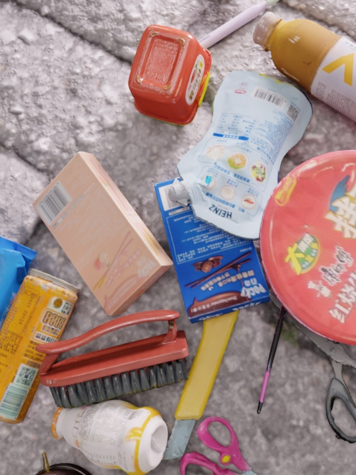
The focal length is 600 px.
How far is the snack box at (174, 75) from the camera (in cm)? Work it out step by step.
Edges: (182, 30), (156, 119)
True span ~ 10.1 cm
Span in pixels = sqrt((182 - 156)**2 + (119 - 30)**2) = 93 px
Distance from the camera = focal length * true span / span in pixels = 600 * 10.1 / 93 = 65.2 cm
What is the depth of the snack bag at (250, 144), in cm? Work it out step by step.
Edges: (272, 76), (208, 223)
True span ~ 16.8 cm
Span in pixels = sqrt((272 - 208)**2 + (223 - 76)**2) = 160 px
Distance from the camera = focal length * true span / span in pixels = 600 * 16.8 / 160 = 63.0 cm
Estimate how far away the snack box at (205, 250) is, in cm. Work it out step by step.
Edges: (178, 178), (218, 315)
True span ~ 14.9 cm
Span in pixels = sqrt((218 - 178)**2 + (315 - 178)**2) = 143 px
Distance from the camera = focal length * true span / span in pixels = 600 * 14.9 / 143 = 62.5 cm
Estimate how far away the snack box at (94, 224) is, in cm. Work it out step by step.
Edges: (56, 175), (143, 293)
True span ~ 15.4 cm
Span in pixels = sqrt((143 - 56)**2 + (293 - 175)**2) = 147 px
Distance from the camera = focal length * true span / span in pixels = 600 * 15.4 / 147 = 62.9 cm
